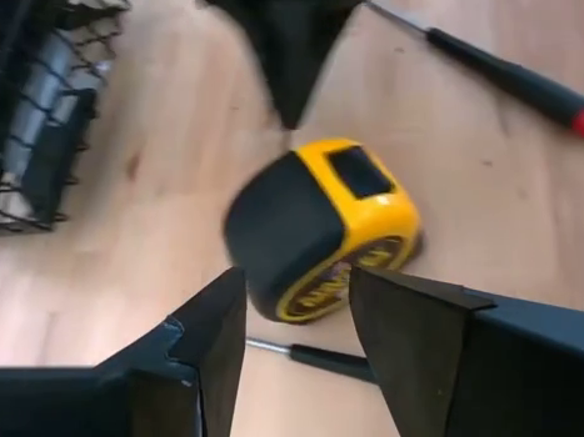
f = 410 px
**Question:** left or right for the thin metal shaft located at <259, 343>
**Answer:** The answer is left.

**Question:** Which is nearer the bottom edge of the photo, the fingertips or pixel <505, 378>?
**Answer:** Pixel <505, 378> is closer to the bottom edge than the fingertips.

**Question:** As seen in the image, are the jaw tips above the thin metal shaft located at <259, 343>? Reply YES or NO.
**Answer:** YES.

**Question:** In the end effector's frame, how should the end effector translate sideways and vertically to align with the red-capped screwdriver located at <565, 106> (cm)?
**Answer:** You'd move 12.8 cm to the right and 4.1 cm up.

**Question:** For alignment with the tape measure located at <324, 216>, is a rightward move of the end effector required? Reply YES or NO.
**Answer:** YES

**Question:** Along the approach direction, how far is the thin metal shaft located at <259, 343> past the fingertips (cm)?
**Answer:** 8.5 cm.

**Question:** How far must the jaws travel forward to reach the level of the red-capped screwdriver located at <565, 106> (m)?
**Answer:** I'd say 0.095 m.

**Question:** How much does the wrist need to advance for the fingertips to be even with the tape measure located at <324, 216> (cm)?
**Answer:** Around 4.1 cm to go.

